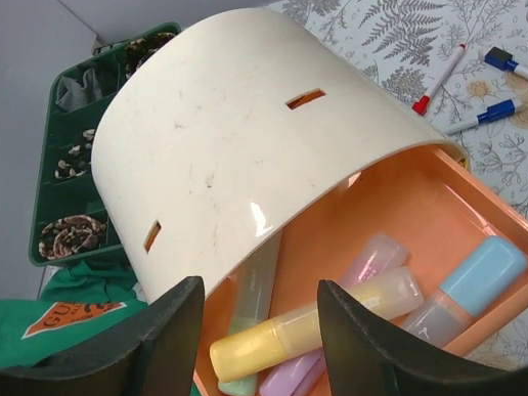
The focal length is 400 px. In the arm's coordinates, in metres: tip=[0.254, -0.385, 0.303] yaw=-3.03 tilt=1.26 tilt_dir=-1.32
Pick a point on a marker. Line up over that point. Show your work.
Marker: at (497, 56)
Spot straight below the gripper: (377, 348)
Gap right in the picture ≈ 0.152 m
Gap up in the picture ≈ 0.285 m
Picture right, in the arm's axes = (cos(yaw), sin(yaw)) = (cos(-3.03), sin(-3.03)) = (-0.994, -0.111)
Picture up, in the arm's axes = (-sin(yaw), cos(yaw)) = (0.111, -0.994)
Move = gap right * picture right + gap up * picture up = 0.152 * (-0.994, -0.111) + 0.285 * (0.111, -0.994) = (-0.119, -0.300) m
Goal = tip + move = (0.254, -0.385) + (-0.119, -0.300) = (0.135, -0.685) m
Length of the move = sqrt((-0.119)^2 + (-0.300)^2) = 0.323 m
Lined up already (within 0.02 m)? 0.323 >= 0.02, so no
